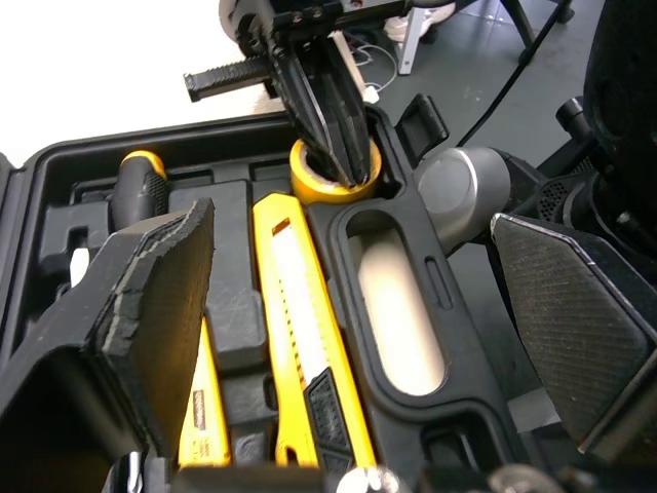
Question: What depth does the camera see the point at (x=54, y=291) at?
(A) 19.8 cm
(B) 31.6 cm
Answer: (A)

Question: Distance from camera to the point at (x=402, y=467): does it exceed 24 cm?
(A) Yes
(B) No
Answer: (B)

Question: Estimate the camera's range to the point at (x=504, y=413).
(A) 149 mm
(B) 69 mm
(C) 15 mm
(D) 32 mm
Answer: (A)

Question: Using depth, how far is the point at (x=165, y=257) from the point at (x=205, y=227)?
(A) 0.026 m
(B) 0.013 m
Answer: (A)

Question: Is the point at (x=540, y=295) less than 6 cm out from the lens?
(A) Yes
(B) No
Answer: (B)

